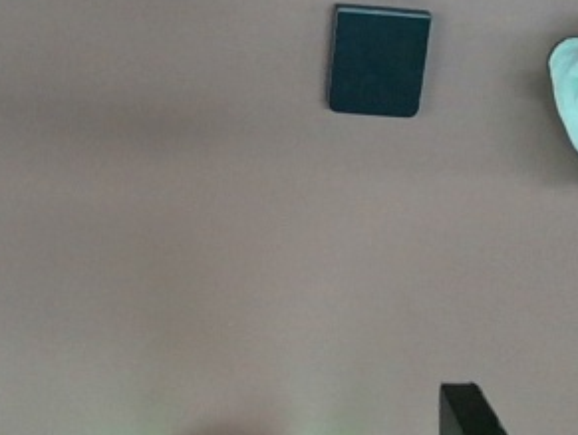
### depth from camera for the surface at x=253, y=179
Around 24.9 inches.

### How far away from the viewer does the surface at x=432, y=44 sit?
Around 23.0 inches.

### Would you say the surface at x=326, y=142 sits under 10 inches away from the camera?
No.

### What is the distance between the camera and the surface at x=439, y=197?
Around 25.2 inches.

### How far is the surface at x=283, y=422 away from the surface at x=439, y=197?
Around 10.3 inches.

